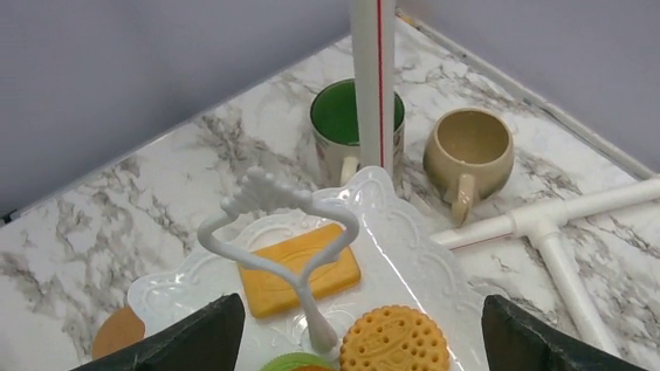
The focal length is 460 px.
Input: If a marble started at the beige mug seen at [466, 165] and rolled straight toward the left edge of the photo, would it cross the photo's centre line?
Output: Yes.
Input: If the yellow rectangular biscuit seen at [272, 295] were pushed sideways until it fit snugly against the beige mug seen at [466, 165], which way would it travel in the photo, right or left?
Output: Right.
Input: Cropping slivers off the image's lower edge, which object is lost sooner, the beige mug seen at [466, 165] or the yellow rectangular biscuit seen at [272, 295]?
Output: The yellow rectangular biscuit.
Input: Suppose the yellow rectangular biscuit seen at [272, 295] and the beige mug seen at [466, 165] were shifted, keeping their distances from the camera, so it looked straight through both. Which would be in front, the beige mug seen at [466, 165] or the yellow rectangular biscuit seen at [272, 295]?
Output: The yellow rectangular biscuit.
